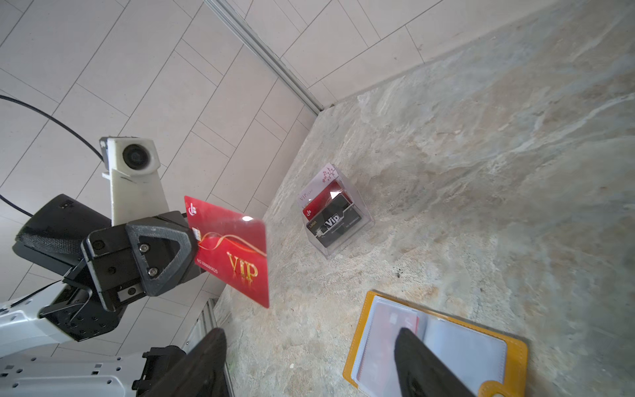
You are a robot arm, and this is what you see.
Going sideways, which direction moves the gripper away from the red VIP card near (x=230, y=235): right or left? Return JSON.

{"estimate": "right"}

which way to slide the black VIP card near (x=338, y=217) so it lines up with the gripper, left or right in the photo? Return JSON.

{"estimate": "left"}

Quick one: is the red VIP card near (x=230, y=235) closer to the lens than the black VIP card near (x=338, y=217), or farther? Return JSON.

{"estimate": "closer"}

